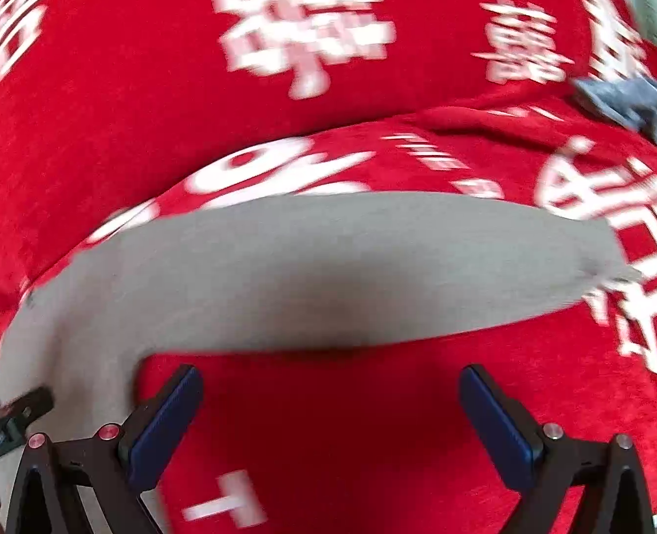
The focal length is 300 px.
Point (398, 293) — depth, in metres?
Maybe 0.184 metres.
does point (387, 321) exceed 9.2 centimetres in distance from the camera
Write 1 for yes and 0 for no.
1
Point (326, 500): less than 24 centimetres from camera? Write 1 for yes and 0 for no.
1
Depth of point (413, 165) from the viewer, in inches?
Close to 11.2 inches.
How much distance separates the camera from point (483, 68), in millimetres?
The camera is 313 millimetres from point (483, 68).
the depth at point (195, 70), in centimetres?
The camera is 23.6 centimetres from point (195, 70).
